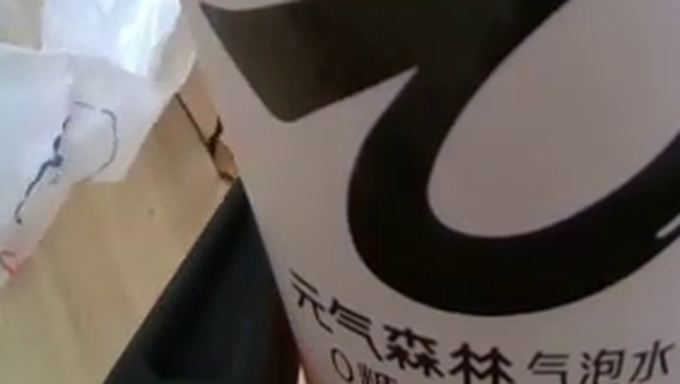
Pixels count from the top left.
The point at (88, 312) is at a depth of 380 mm.
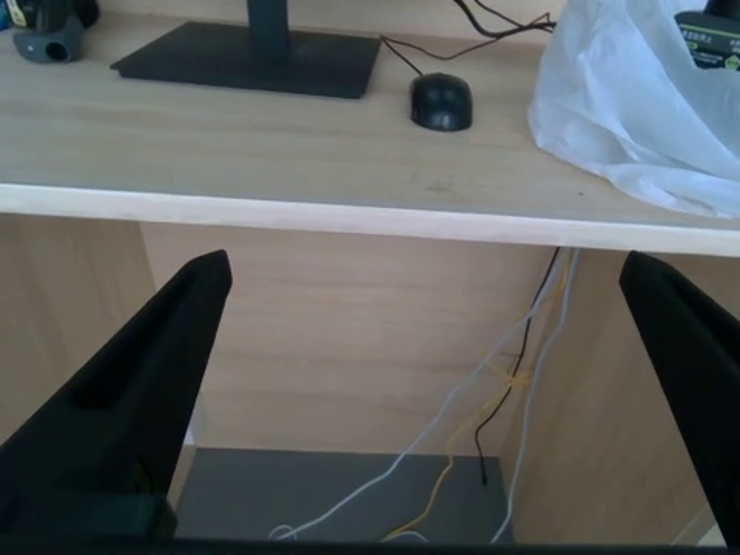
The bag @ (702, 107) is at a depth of 293 mm.
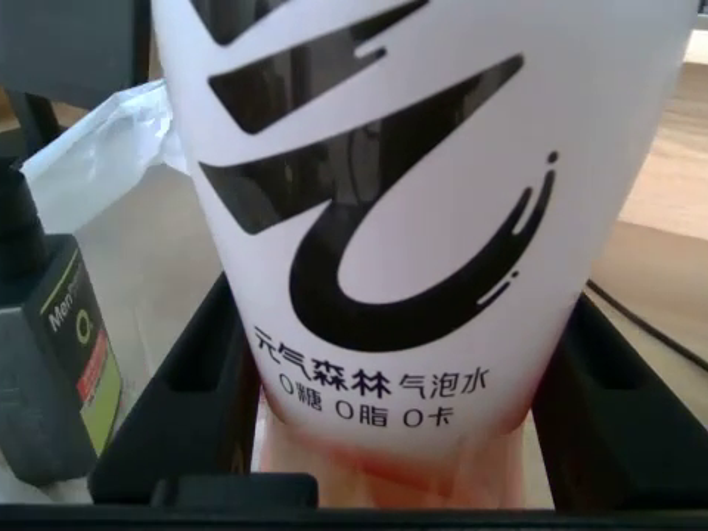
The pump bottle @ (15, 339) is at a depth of 177 mm.
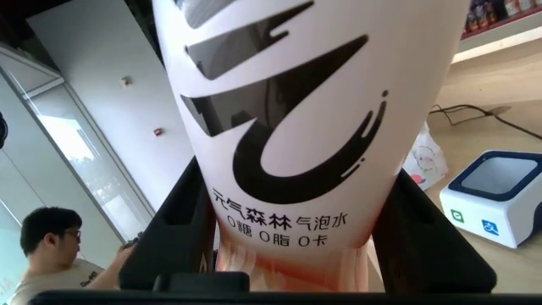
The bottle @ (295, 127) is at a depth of 57 mm.
